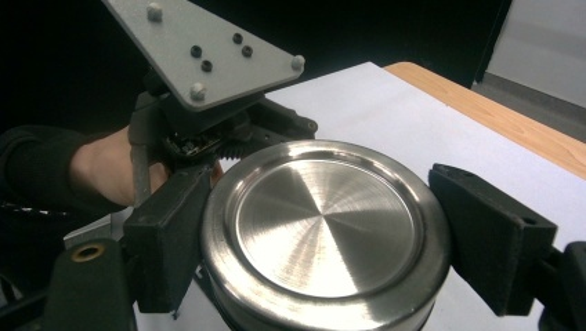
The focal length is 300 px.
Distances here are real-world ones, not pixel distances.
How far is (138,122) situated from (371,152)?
11.6 centimetres

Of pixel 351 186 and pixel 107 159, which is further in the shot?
pixel 107 159

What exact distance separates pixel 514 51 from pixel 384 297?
6.375 feet

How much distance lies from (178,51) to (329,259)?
0.094 meters

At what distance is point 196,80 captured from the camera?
0.113 meters

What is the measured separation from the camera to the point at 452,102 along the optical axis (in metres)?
0.502

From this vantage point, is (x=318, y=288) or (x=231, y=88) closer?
(x=318, y=288)

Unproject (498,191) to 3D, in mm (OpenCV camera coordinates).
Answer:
(53, 7, 77)

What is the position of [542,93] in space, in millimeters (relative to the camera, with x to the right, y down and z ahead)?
(1259, -364, 1501)

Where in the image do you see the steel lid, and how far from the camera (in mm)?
(325, 228), 80 mm

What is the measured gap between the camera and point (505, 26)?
1531 mm

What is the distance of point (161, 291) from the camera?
66mm

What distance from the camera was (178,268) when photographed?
0.071m

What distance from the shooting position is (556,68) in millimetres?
1419

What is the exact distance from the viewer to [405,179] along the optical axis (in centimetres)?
9.0

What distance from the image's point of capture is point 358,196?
3.42 inches

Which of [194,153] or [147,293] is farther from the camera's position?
[194,153]

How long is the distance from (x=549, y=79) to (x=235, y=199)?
191.4cm
